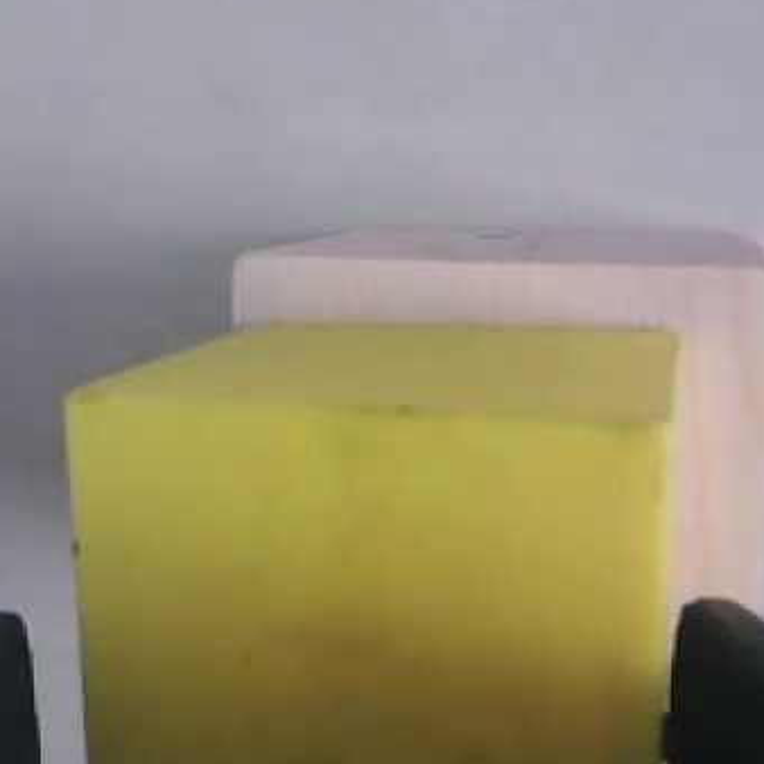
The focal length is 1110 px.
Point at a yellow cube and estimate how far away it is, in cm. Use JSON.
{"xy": [374, 647], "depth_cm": 10.7}
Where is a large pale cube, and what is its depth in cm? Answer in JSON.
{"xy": [588, 319], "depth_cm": 15.4}
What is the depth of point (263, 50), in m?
0.244
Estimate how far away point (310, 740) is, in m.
0.110
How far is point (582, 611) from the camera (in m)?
0.100
